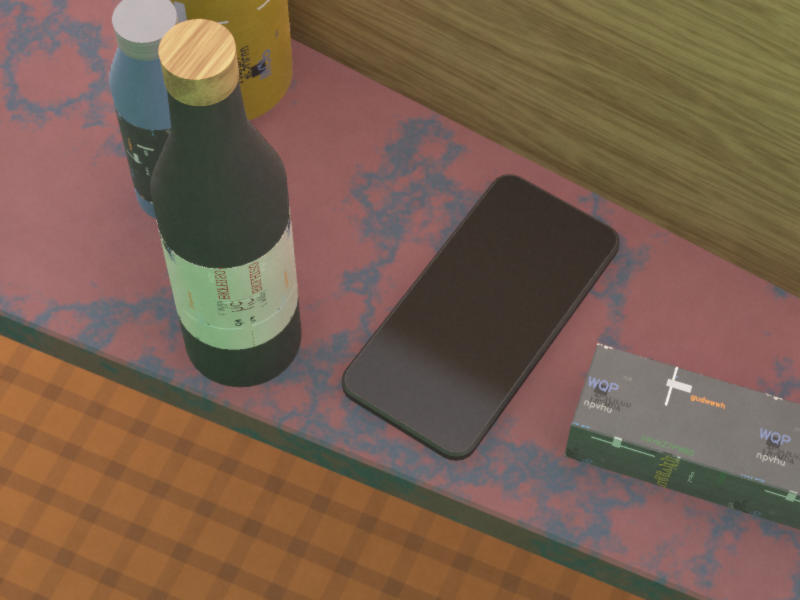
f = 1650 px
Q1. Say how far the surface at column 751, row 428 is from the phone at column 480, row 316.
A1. Roughly 14.9 cm in a straight line.

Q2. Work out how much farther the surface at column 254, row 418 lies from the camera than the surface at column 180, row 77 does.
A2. The surface at column 254, row 418 is 18.5 cm farther back.

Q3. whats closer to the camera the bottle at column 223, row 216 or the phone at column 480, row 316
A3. That would be the bottle.

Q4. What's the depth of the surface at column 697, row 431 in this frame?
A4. I'd estimate 77.6 cm.

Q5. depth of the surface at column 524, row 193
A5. Approximately 87.7 cm.

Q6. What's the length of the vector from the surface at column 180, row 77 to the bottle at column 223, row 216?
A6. It's about 8.2 cm.

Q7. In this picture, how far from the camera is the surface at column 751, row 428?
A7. About 77.7 cm from the camera.

